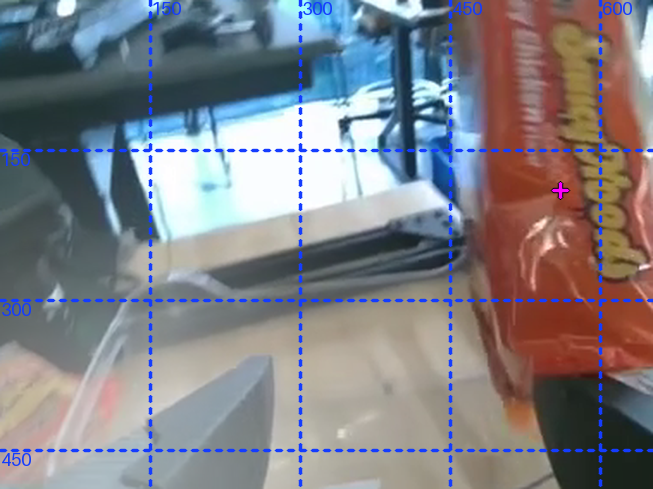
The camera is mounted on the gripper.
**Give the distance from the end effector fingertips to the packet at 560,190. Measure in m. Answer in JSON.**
{"value_m": 0.043}

